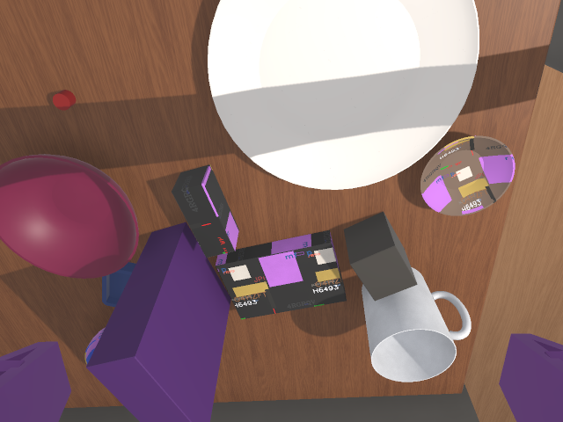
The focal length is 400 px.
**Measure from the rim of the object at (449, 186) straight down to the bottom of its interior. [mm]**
19

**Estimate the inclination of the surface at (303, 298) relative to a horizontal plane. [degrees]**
0

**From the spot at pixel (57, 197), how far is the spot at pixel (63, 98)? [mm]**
137

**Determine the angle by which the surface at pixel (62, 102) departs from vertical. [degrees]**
89

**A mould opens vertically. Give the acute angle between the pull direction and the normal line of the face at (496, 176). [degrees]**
39

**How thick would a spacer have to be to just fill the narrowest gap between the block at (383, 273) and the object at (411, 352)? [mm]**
13

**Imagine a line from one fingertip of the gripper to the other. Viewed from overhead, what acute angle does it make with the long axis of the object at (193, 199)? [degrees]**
74

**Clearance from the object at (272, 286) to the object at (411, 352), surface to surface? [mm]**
23

